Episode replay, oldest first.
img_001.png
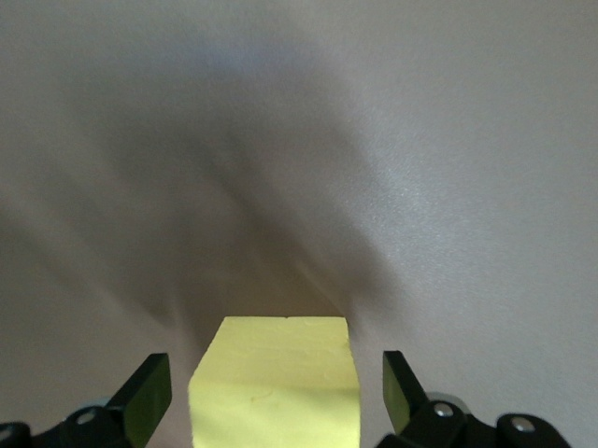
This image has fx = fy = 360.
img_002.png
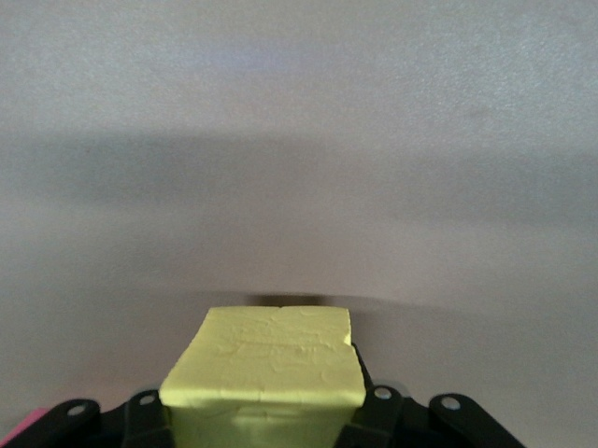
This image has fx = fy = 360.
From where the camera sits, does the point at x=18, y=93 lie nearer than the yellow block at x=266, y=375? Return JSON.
{"answer": false}
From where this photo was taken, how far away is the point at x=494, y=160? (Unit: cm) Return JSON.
{"answer_cm": 15.3}
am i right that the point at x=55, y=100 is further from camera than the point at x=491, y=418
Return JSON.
{"answer": true}
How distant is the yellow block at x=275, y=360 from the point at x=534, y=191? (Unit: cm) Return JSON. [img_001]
{"answer_cm": 13.8}
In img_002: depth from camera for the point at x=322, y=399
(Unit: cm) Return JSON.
{"answer_cm": 10.5}
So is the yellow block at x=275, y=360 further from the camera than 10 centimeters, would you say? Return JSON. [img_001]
{"answer": true}
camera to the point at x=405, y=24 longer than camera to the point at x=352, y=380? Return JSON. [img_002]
{"answer": true}
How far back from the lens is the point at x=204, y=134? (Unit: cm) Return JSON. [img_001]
{"answer_cm": 16.7}
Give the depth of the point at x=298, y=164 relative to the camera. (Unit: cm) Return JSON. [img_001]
{"answer_cm": 16.8}
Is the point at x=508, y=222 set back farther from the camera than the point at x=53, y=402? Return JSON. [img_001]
{"answer": false}
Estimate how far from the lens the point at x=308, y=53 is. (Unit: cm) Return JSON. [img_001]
{"answer_cm": 15.9}
